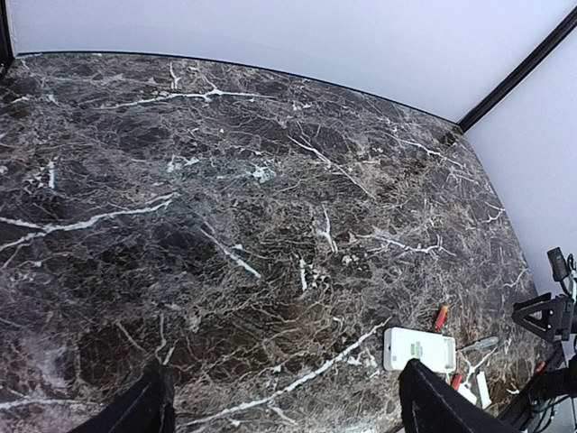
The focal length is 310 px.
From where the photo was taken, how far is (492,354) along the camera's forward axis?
42.4 cm

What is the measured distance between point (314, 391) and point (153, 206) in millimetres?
267

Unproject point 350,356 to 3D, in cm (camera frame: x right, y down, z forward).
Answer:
(8.1, 16.1, 32.9)

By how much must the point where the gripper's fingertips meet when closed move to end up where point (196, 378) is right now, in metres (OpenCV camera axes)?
(-0.082, 0.098, 0.166)

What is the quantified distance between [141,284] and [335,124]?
0.412 m

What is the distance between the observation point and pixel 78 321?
236 millimetres

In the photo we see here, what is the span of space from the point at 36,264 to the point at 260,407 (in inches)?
10.41

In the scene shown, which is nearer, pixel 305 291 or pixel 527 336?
pixel 305 291

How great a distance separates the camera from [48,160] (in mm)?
291

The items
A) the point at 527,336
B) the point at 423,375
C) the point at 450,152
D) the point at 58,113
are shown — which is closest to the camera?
the point at 423,375

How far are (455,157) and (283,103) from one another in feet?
1.569

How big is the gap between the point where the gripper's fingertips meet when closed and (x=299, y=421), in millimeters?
238

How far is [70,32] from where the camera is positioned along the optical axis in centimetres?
36.4

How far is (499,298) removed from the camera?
503 mm

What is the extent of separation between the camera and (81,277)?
256 millimetres

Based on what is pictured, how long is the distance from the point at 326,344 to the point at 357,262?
120 mm

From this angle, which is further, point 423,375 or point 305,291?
point 305,291

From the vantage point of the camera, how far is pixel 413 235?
472 millimetres

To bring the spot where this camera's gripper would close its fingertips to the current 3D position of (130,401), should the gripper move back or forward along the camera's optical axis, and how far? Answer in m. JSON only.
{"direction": "back", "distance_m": 0.027}

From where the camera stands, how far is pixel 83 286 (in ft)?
0.831

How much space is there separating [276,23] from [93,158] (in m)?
0.376

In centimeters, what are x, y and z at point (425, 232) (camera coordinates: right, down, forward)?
(24.6, 2.5, 48.9)

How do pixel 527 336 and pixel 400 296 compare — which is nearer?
pixel 400 296

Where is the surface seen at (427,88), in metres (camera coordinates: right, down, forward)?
(0.381, -0.333, 0.693)

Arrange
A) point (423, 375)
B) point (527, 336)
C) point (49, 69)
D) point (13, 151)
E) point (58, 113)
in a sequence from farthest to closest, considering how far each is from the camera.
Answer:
point (527, 336) > point (49, 69) > point (58, 113) > point (13, 151) > point (423, 375)

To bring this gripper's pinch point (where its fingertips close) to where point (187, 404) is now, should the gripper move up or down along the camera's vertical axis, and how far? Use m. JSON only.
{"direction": "down", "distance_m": 0.119}

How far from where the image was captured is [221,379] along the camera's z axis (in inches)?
10.50
